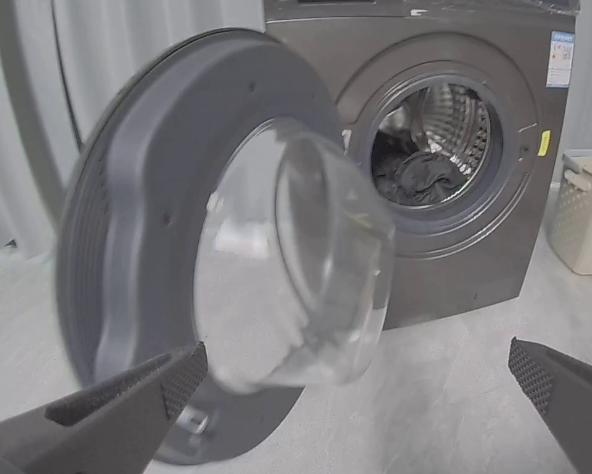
open door (x, y) ... (x=217, y=233)
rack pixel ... not found
